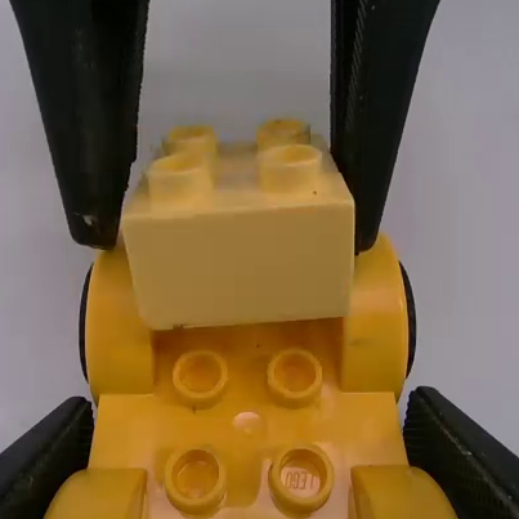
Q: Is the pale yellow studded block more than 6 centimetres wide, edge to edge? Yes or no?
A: no
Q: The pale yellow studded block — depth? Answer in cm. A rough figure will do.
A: 7 centimetres
